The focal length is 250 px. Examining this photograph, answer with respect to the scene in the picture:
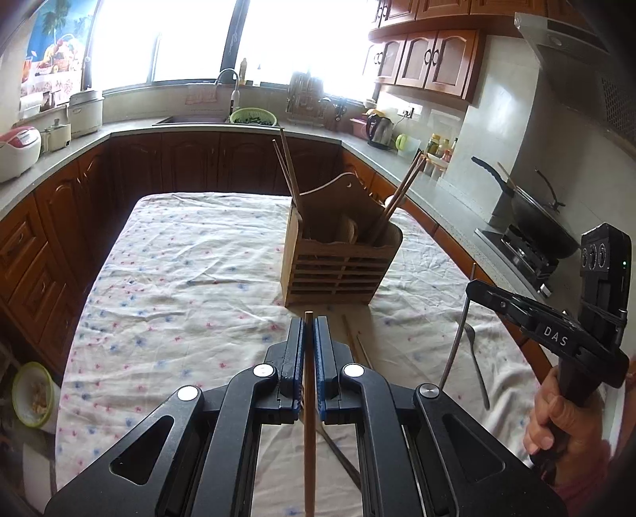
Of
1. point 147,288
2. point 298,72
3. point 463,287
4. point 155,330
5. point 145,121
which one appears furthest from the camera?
point 298,72

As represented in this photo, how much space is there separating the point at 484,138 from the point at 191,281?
1149 millimetres

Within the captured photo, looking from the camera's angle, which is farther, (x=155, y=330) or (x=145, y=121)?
(x=145, y=121)

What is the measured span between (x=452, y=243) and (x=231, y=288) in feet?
2.061

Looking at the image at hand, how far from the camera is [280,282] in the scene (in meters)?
0.389

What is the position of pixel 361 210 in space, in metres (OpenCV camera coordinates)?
(0.080, -0.072, 0.345)

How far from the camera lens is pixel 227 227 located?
0.479m

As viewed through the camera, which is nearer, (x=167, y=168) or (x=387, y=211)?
(x=387, y=211)

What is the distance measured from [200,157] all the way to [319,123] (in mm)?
901

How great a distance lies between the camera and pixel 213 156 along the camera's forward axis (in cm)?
124.7

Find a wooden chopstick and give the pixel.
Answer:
[309,417]

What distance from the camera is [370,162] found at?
1.074m

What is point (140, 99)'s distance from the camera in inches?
49.61

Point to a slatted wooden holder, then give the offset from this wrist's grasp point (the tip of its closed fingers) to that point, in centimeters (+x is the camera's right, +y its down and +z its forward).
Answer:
[338, 266], offset (4.3, -2.7, 19.2)

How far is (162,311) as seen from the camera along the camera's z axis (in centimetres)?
29.3

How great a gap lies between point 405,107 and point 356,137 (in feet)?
1.588

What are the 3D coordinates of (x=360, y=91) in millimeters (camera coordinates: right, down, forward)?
(485, -1512, 1779)

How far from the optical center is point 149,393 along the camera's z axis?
20.2 cm

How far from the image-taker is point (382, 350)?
0.322m
